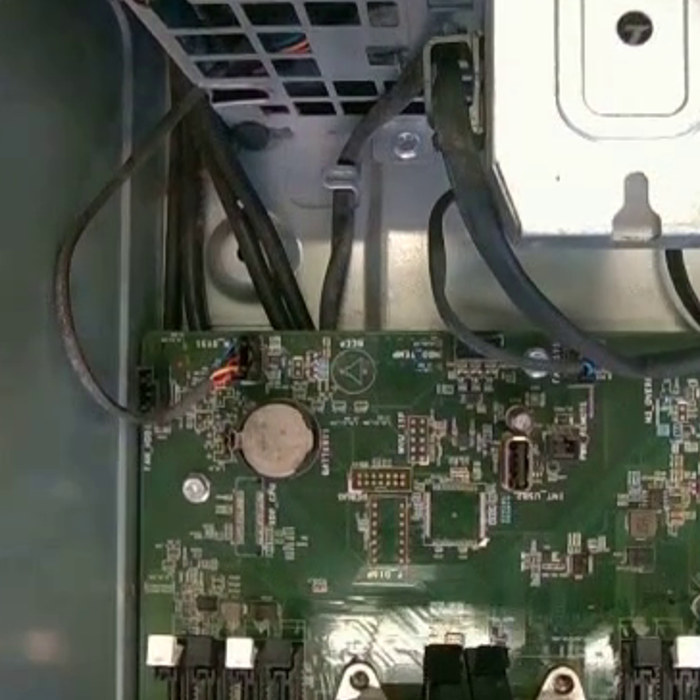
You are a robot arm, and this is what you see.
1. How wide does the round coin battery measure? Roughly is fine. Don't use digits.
Two centimetres
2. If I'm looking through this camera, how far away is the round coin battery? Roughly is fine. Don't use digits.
Twenty-one centimetres
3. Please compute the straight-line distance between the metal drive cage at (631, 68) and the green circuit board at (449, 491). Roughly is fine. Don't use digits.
Twelve centimetres
